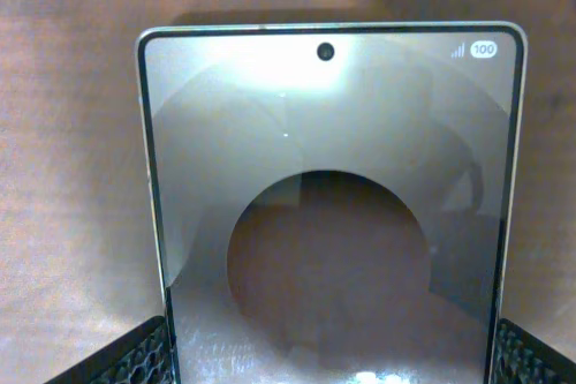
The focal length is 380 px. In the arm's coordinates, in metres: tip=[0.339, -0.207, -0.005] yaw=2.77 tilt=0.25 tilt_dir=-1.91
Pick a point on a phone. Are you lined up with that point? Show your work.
Phone: at (333, 128)
Going straight down, the gripper lands at: (328, 338)
Error right in the picture ≈ 0.001 m
Error up in the picture ≈ 0.053 m
Picture right, in the arm's axes = (cos(yaw), sin(yaw)) = (cos(2.77), sin(2.77)) = (-0.932, 0.363)
Picture up, in the arm's axes = (-sin(yaw), cos(yaw)) = (-0.363, -0.932)
Move = error right × picture right + error up × picture up = 0.001 × (-0.932, 0.363) + 0.053 × (-0.363, -0.932) = (-0.020, -0.049) m
Goal = tip + move = (0.339, -0.207) + (-0.020, -0.049) = (0.319, -0.256) m
Length of the move = √((-0.020)² + (-0.049)²) = 0.053 m
Lined up (within 0.02 m)? 0.053 ≥ 0.02, so no
